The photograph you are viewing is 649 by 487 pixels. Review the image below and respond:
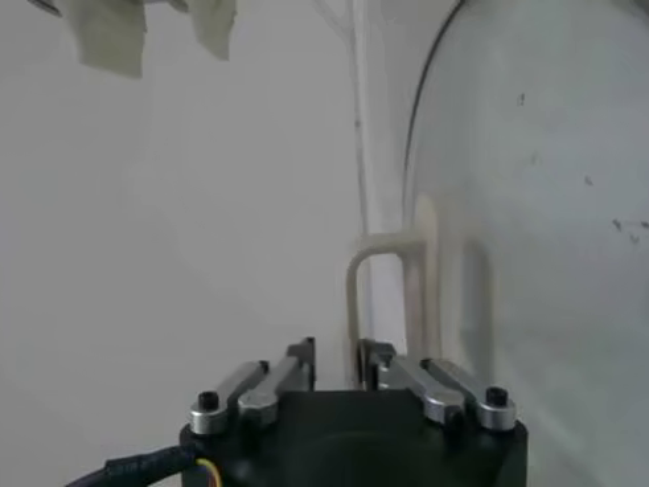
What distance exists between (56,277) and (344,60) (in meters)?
0.483

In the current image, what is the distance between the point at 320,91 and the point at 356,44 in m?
0.071

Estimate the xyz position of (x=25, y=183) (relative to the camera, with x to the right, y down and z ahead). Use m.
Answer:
(-0.390, -0.079, 0.556)

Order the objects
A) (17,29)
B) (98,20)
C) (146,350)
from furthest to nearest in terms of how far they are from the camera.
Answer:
(146,350) > (17,29) > (98,20)

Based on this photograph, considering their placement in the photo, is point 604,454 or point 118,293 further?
point 118,293

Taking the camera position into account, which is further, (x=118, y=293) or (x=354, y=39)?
(x=118, y=293)

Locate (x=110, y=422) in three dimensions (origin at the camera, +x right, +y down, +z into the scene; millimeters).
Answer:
(-323, 269, 641)

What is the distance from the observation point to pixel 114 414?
0.638 metres

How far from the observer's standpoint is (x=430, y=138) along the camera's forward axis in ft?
0.881

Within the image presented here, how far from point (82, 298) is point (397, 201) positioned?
0.465 meters

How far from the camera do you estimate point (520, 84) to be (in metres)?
0.165

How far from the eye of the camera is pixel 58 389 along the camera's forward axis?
2.048ft

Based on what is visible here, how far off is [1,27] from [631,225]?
0.666m

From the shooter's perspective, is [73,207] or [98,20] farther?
[73,207]

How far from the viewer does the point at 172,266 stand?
1.945 ft

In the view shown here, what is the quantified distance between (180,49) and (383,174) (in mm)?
306

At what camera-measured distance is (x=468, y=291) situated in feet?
0.781

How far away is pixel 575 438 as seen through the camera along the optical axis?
151mm

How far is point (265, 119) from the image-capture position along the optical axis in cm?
55.7

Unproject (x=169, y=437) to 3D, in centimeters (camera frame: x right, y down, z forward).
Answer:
(-23.6, 29.5, 65.1)

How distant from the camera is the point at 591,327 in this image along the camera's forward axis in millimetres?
138

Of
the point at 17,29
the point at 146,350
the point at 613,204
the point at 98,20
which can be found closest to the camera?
the point at 613,204

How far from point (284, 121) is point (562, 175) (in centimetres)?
45.4
